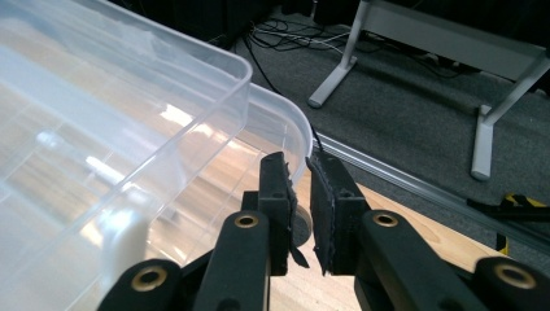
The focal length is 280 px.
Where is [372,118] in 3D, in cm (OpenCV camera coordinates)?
(47.6, -17.9, 136.1)

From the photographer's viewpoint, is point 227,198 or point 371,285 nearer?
point 371,285

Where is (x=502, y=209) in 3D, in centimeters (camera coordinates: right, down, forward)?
(86.8, 20.5, 106.4)

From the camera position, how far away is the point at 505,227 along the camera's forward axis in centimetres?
107.7

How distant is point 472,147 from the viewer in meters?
1.301

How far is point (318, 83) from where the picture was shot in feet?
4.852

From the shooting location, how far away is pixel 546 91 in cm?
154.5

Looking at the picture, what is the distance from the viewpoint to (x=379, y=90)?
58.80 inches

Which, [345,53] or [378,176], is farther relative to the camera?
[345,53]

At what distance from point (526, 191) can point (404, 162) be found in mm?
511

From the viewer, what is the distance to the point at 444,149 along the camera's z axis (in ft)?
4.190

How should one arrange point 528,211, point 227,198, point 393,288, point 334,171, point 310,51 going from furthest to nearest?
point 310,51
point 528,211
point 227,198
point 334,171
point 393,288

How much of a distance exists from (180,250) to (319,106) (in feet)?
3.951

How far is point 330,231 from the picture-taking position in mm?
77

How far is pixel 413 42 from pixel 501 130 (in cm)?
62.5

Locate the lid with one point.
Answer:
(130, 110)

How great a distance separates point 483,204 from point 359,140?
538 mm

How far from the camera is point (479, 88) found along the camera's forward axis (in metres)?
1.574
